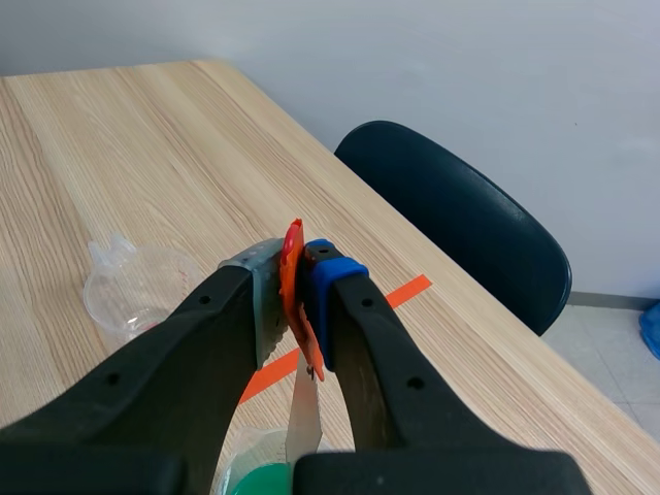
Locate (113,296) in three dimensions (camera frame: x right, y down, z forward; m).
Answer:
(-0.217, 0.050, 0.390)

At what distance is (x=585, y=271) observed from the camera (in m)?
1.459

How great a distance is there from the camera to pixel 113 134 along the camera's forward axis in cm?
60.6

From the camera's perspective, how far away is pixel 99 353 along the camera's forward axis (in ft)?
1.252

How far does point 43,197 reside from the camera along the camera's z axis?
0.496m

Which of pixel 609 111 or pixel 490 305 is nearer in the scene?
pixel 490 305

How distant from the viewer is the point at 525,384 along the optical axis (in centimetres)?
46.7

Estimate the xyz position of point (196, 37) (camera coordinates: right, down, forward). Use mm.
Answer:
(-282, -418, 803)

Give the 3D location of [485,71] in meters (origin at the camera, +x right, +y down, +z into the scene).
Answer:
(0.331, -0.388, 0.892)

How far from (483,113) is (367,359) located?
1021mm

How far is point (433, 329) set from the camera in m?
0.490

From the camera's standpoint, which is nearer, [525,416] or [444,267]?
[525,416]

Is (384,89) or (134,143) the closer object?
(134,143)

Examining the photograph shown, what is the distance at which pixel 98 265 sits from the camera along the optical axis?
1.156 ft

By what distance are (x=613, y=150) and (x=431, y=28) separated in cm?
63.5

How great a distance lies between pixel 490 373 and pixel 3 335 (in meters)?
0.503

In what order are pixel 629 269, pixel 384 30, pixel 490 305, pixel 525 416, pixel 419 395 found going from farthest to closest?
1. pixel 629 269
2. pixel 384 30
3. pixel 490 305
4. pixel 525 416
5. pixel 419 395

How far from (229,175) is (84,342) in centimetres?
30.4

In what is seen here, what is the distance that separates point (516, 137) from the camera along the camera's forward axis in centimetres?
102.5

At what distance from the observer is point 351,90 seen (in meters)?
0.907

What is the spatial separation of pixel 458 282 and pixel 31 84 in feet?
2.428

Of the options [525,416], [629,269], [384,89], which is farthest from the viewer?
[629,269]

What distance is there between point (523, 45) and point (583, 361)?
3.766ft
